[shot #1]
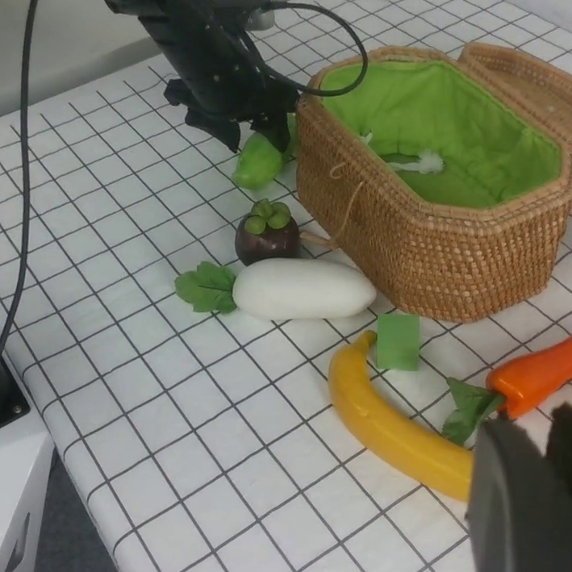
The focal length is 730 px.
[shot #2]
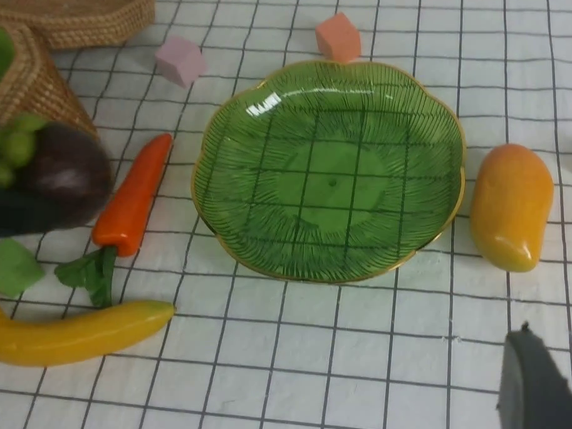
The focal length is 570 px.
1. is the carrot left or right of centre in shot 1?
Right.
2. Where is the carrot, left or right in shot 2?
Left.
